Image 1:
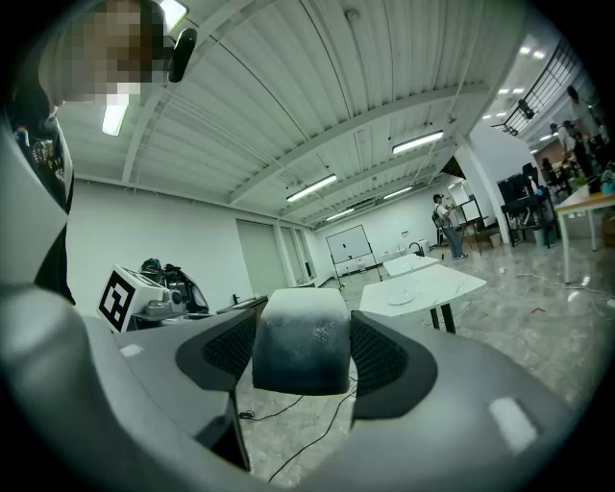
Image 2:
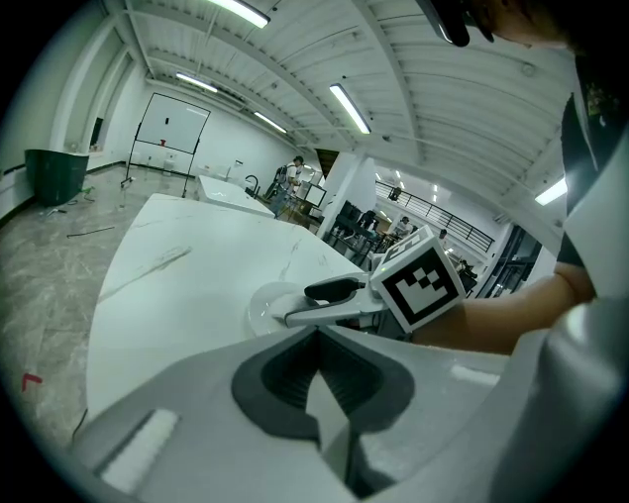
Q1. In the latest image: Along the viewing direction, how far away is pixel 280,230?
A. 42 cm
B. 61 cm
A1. B. 61 cm

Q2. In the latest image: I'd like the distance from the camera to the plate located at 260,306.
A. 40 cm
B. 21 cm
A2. B. 21 cm

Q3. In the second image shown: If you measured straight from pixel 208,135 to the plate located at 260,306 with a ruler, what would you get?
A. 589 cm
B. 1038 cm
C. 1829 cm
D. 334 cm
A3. A. 589 cm

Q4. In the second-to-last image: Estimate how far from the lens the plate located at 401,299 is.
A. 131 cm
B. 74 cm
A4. B. 74 cm

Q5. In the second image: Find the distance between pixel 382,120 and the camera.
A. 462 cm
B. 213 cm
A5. B. 213 cm

